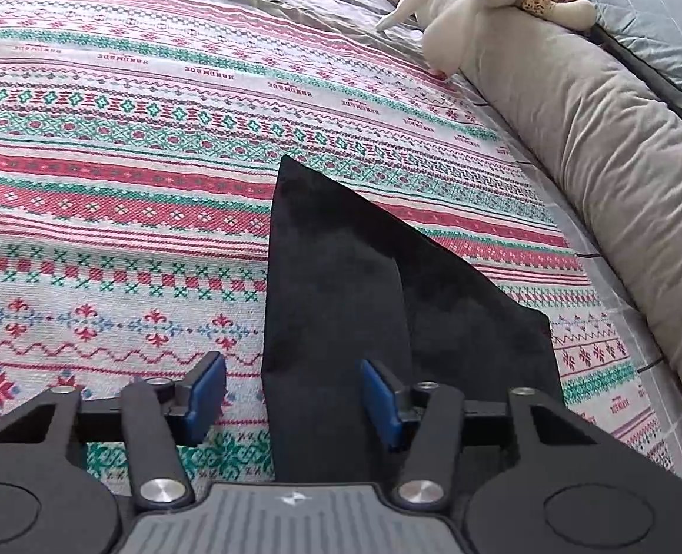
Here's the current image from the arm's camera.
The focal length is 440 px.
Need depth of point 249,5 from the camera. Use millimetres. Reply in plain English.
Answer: That's 440 mm.
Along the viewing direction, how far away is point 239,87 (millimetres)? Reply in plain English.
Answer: It's about 305 mm away.
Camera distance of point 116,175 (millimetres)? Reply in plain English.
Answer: Its depth is about 201 mm.
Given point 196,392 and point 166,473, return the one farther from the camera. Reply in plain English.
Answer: Probably point 196,392.
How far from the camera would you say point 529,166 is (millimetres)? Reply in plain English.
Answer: That's 476 mm.
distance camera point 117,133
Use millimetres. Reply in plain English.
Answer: Close to 219 mm.
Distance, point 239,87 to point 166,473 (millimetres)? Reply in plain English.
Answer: It comes to 303 mm.
